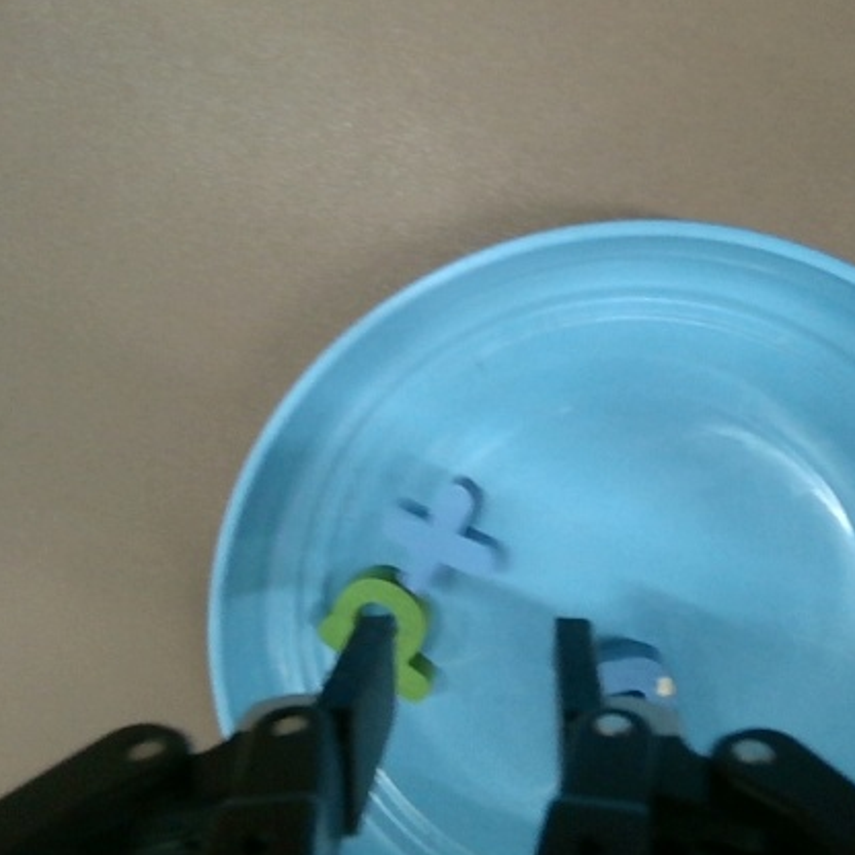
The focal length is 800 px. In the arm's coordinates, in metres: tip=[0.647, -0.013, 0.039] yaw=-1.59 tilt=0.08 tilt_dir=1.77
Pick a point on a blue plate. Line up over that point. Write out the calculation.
Blue plate: pixel (745, 463)
Where the gripper would land: (491, 620)
Error right in the image ≈ 0.062 m
Error up in the image ≈ 0.041 m
Image right, in the arm's axes = (cos(yaw), sin(yaw)) = (cos(-1.59), sin(-1.59)) = (-0.019, -1.000)
Image up, in the arm's axes = (-sin(yaw), cos(yaw)) = (1.000, -0.019)
Move = error right × image right + error up × image up = 0.062 × (-0.019, -1.000) + 0.041 × (1.000, -0.019) = (0.040, -0.063) m
Goal = tip + move = (0.647, -0.013) + (0.040, -0.063) = (0.687, -0.076) m
Distance to move = √(0.040² + (-0.063)²) = 0.075 m
Lined up before the move (within 0.02 m)? 0.075 ≥ 0.02, so no
